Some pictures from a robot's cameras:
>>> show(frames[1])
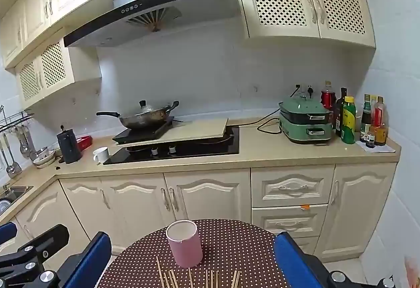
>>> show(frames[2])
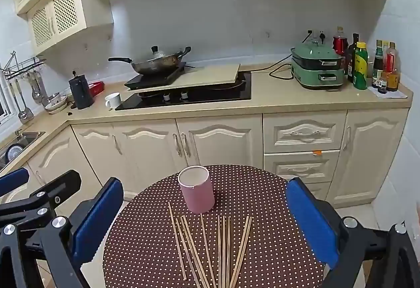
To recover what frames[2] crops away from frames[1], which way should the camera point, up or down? up
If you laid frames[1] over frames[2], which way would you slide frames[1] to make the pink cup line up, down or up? up
